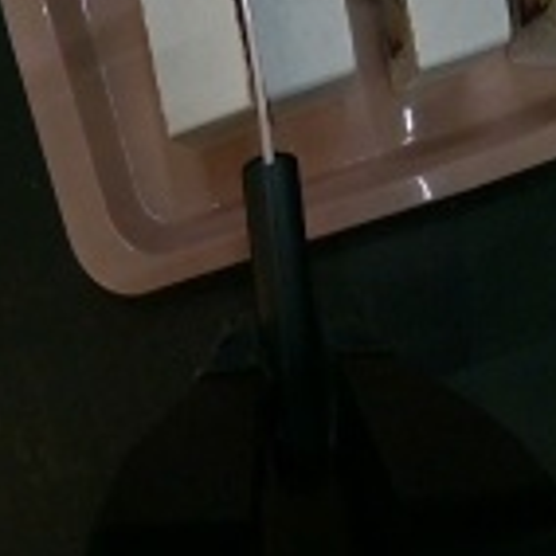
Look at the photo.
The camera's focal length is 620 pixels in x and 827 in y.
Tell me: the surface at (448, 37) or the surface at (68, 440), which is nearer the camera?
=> surface at (448, 37)
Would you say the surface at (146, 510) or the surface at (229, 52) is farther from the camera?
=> surface at (229, 52)
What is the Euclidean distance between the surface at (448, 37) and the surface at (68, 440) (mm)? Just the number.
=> 143
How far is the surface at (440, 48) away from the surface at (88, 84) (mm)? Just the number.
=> 102
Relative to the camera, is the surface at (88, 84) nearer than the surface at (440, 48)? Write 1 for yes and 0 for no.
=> 0
